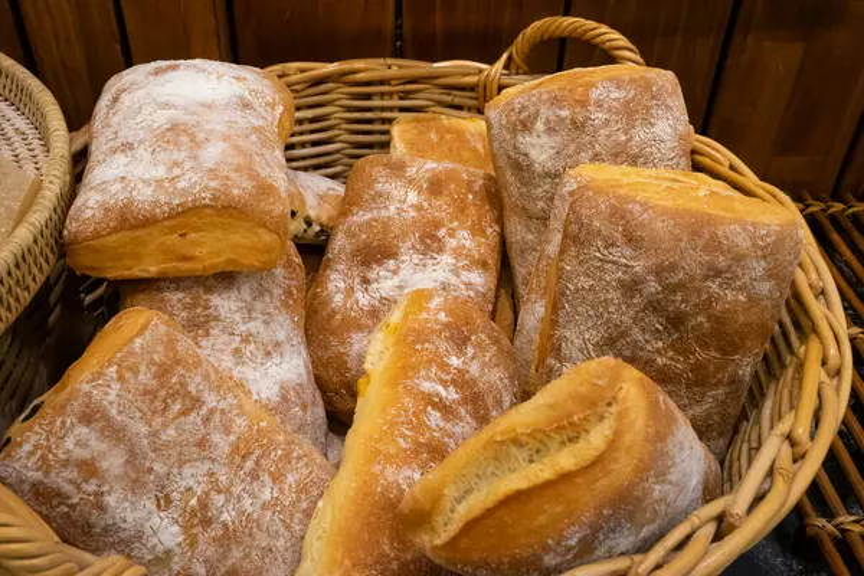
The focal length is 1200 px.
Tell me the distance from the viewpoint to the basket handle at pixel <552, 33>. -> The basket handle at pixel <552, 33> sits about 33.3 in away.
